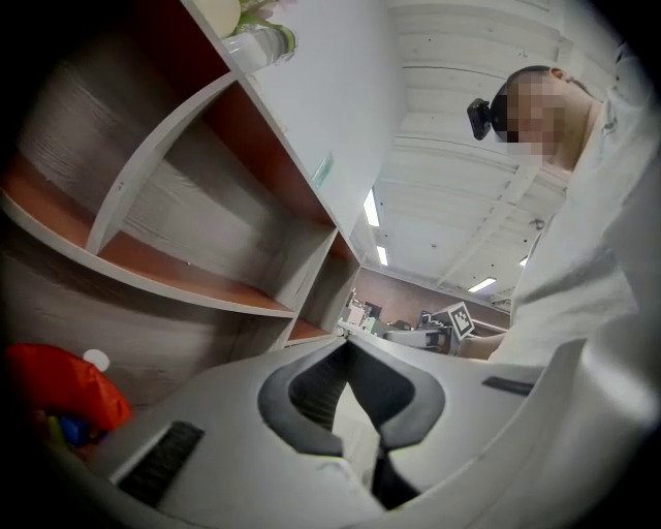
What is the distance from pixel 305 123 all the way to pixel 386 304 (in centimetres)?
484.8

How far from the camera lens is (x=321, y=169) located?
11.44 inches

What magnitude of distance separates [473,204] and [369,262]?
362.4cm

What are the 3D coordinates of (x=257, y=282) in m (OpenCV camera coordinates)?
(-0.187, 0.051, 0.345)

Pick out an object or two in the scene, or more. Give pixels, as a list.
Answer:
- container [57,398]

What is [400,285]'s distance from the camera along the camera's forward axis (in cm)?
462.8

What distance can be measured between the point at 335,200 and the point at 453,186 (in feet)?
6.190

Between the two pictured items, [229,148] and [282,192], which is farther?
[282,192]

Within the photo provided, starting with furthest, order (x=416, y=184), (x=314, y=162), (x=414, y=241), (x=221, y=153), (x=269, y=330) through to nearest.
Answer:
(x=414, y=241) > (x=416, y=184) > (x=314, y=162) > (x=269, y=330) > (x=221, y=153)

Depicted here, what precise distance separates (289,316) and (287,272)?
0.101 m

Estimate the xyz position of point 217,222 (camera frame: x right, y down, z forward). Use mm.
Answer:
(-212, -69, 235)

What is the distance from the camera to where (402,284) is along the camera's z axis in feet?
15.138

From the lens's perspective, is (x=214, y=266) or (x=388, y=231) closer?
(x=214, y=266)

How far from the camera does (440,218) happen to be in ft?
6.953

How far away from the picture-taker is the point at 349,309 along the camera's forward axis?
244.9 centimetres

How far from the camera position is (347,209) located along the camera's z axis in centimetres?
63.3

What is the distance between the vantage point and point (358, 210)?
0.729 metres

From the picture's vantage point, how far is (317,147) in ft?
1.246
